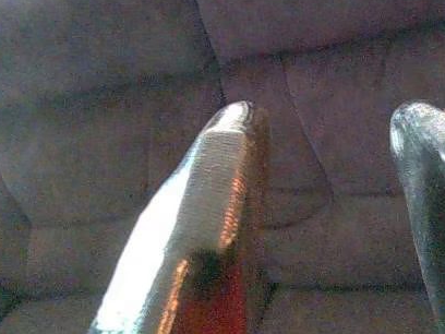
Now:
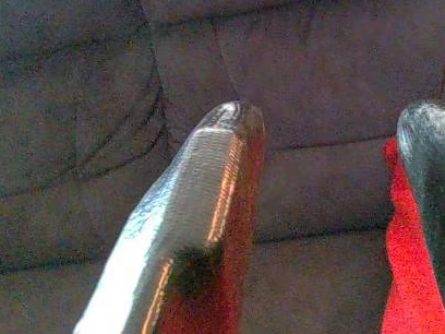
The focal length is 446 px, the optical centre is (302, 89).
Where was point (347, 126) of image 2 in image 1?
hidden
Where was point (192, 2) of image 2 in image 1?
[260, 40]
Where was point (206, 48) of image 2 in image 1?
[275, 87]
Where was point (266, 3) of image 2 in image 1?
[338, 41]
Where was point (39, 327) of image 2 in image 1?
out of view
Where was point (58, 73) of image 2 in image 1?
[131, 108]
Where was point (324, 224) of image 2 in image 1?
[398, 278]
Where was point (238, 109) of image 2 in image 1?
on the gripper
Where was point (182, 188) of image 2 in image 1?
on the gripper
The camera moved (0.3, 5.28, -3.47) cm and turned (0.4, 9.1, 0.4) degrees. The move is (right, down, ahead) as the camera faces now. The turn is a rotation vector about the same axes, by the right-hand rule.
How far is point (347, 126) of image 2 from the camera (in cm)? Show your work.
In image 1: hidden, so can't triangulate
Depth ≈ 54.3 cm
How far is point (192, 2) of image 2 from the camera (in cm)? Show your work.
In image 1: (260, 40)
Lens distortion: small
With the camera's turn undone = (260, 40) rotated by (-0.4, -9.1, -0.4) degrees = (187, 42)
Parallax in y = 42 − 2 = 40 px
Pixels from centre = 42 − 89 = -47 px
Depth = (focal length × move down − pixels from centre × move ahead) / parallax = (446 × 5.28 − (-47) × (-3.47)) / 40 = (2354.88 − 163.09) / 40 = 2191.79 / 40 = 54.8 cm
